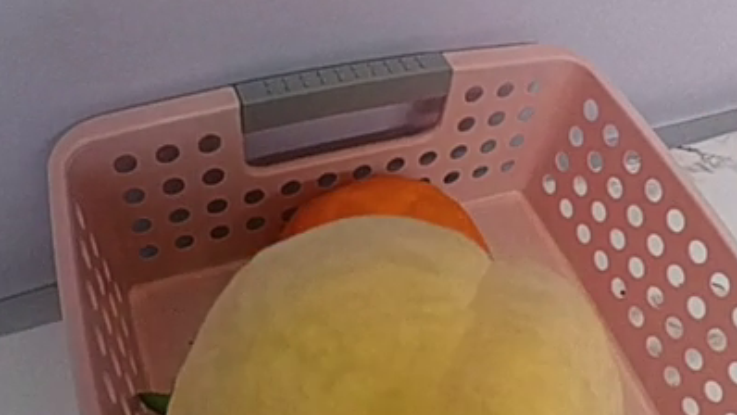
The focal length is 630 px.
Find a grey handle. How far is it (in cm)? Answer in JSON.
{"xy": [274, 102], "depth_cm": 20.6}
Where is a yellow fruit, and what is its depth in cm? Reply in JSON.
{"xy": [378, 373], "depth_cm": 7.0}
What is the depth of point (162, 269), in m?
0.24
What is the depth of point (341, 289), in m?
0.07
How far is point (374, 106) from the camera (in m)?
0.23
